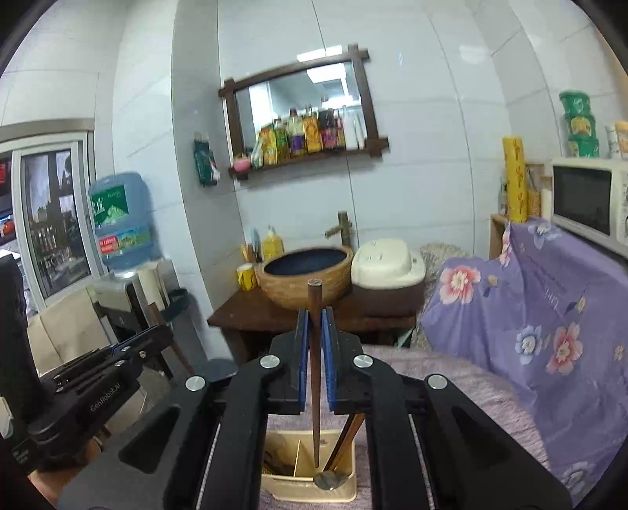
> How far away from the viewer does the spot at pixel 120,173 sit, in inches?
26.6 inches
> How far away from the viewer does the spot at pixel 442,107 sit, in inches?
33.8 inches
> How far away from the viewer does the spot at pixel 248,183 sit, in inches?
46.5 inches
